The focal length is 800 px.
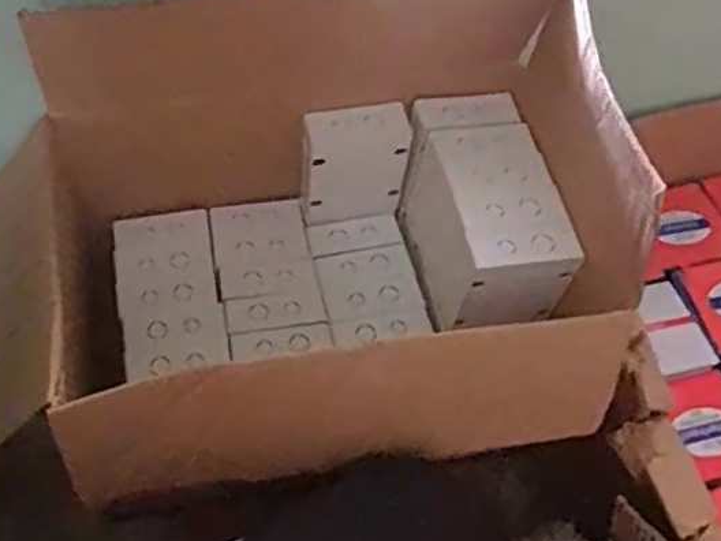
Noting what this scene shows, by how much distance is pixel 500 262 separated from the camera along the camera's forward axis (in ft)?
2.43

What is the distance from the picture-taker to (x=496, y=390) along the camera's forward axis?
68.2cm

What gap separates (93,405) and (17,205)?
1.015ft

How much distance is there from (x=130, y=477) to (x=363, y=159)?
0.41 metres

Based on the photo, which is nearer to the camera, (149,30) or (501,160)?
(149,30)

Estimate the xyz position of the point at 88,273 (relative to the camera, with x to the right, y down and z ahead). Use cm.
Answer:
(-27.7, 0.3, 79.3)

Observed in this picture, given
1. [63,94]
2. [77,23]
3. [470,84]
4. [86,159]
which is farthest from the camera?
[470,84]

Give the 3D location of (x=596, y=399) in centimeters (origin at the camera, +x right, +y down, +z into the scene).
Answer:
(20.0, 11.0, 71.8)

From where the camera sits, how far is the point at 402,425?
682mm

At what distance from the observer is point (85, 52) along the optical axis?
0.63 metres

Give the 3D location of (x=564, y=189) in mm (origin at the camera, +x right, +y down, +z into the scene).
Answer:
(193, -79, 787)

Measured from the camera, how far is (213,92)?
0.74 m

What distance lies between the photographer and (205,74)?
28.26 inches

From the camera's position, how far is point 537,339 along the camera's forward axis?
0.66 meters

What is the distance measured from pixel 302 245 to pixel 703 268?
51.9 cm

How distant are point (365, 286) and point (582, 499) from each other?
32.7cm

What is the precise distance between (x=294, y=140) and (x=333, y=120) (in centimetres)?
4.7

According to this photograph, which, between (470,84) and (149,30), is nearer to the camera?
(149,30)

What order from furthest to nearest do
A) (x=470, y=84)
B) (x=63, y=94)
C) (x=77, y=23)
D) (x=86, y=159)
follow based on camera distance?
(x=470, y=84) > (x=86, y=159) > (x=63, y=94) > (x=77, y=23)

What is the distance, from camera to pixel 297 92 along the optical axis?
788mm

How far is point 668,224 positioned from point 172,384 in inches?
28.94

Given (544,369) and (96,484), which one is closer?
(96,484)

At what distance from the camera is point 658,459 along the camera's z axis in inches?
31.37
